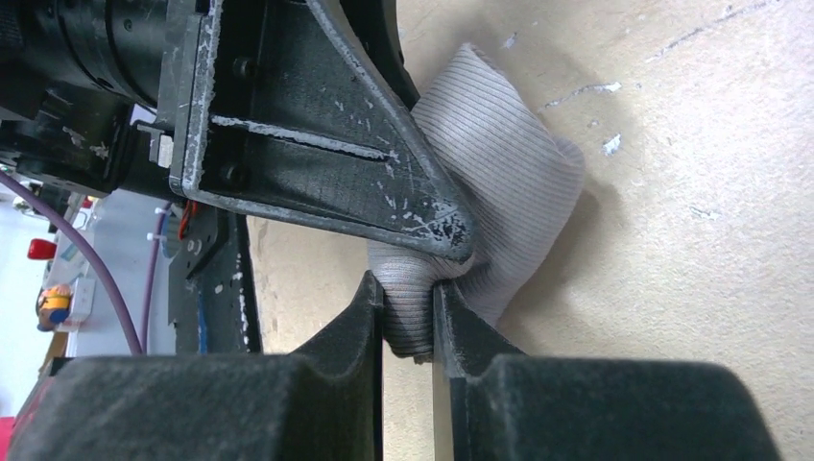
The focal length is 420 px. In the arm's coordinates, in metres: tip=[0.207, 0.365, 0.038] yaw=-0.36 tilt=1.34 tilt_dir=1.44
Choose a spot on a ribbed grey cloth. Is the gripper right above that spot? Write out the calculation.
Ribbed grey cloth: at (515, 168)
Going straight down, the gripper lands at: (458, 292)
Gap right in the image ≈ 0.050 m
Gap up in the image ≈ 0.023 m
Image right, in the arm's axes = (cos(yaw), sin(yaw)) = (cos(-0.36), sin(-0.36)) = (0.936, -0.352)
Image up, in the arm's axes = (-sin(yaw), cos(yaw)) = (0.352, 0.936)
Move = gap right * image right + gap up * image up = 0.050 * (0.936, -0.352) + 0.023 * (0.352, 0.936) = (0.055, 0.004) m
Target = tip + move = (0.207, 0.365) + (0.055, 0.004) = (0.262, 0.369) m
Length of the move = sqrt(0.055^2 + 0.004^2) = 0.055 m
Lined up (within 0.02 m)? 0.055 >= 0.02, so no
